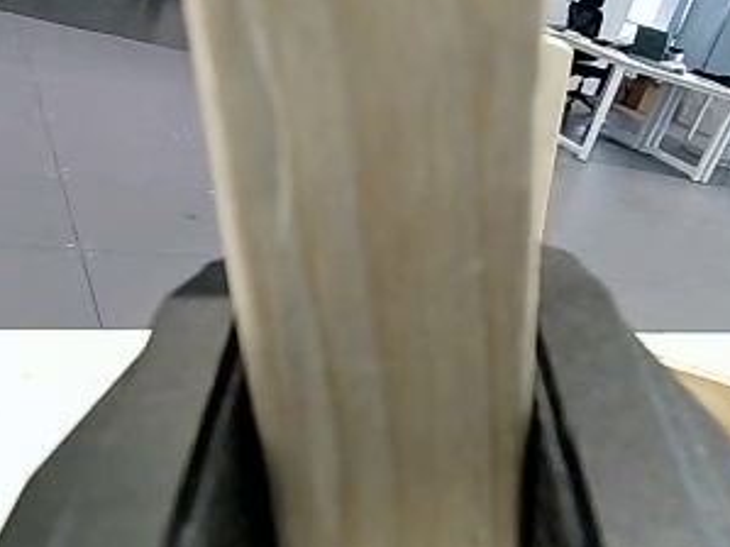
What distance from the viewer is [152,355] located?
0.069m

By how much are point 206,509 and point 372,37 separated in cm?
3.9

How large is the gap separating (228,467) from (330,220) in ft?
0.074

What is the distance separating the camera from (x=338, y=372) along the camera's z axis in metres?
0.064

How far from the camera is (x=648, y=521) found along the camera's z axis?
0.175 ft

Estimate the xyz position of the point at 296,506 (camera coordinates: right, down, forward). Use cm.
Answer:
(-0.6, 2.1, 6.9)

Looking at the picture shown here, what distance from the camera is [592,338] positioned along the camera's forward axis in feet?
0.217

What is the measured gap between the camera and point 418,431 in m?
0.065

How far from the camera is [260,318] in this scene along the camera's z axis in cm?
6.4

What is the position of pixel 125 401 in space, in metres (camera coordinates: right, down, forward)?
(-0.020, 0.011, 0.066)

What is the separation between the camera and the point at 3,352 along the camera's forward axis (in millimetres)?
394

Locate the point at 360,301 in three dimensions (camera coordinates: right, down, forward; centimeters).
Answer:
(0.0, 0.2, 6.2)

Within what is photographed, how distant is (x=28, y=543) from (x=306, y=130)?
1.48 inches

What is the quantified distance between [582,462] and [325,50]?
0.124 ft

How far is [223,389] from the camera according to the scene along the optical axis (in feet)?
0.220

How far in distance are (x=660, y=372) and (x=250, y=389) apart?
37 mm

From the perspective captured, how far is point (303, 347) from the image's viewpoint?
6.4cm
